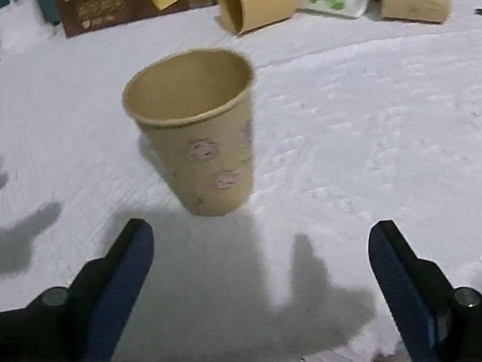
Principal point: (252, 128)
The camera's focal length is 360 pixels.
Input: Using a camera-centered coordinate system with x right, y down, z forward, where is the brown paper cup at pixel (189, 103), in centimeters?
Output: (-4.6, -1.6, 23.4)
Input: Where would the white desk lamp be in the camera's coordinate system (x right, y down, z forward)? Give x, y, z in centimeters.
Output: (-42.3, -18.3, 51.6)
